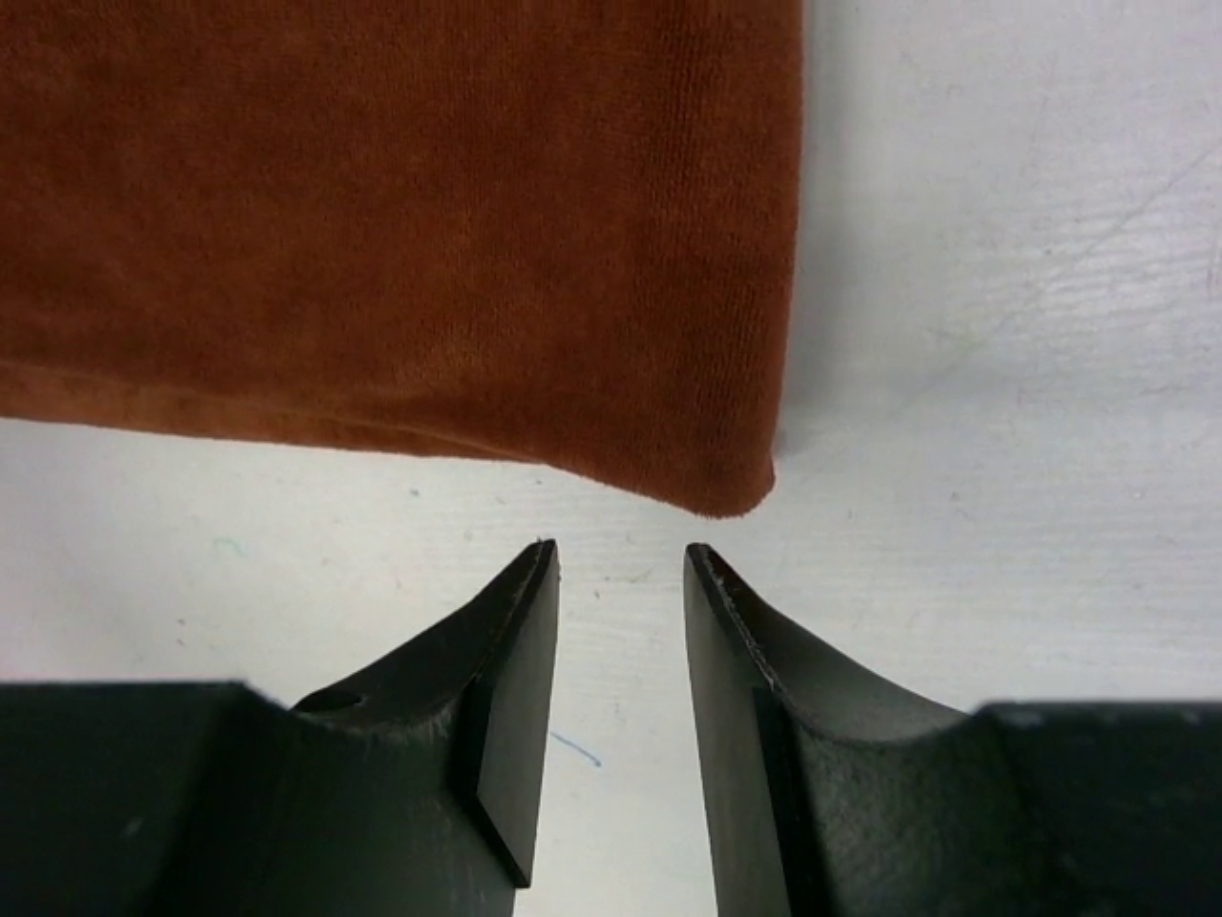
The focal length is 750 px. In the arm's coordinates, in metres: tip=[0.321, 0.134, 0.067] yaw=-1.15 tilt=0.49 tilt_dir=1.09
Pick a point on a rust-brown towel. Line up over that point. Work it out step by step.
Rust-brown towel: pixel (434, 228)
Where the gripper would land: (662, 487)
Gap right in the image ≈ -0.060 m
Gap up in the image ≈ 0.053 m
Image right, in the arm's axes = (cos(yaw), sin(yaw)) = (cos(-1.15), sin(-1.15)) = (0.408, -0.913)
Image up, in the arm's axes = (-sin(yaw), cos(yaw)) = (0.913, 0.408)
Move = gap right × image right + gap up × image up = -0.060 × (0.408, -0.913) + 0.053 × (0.913, 0.408) = (0.024, 0.076) m
Target = tip + move = (0.321, 0.134) + (0.024, 0.076) = (0.345, 0.210) m
Distance to move = √(0.024² + 0.076²) = 0.080 m
Lined up to begin with (within 0.02 m)? 0.080 ≥ 0.02, so no
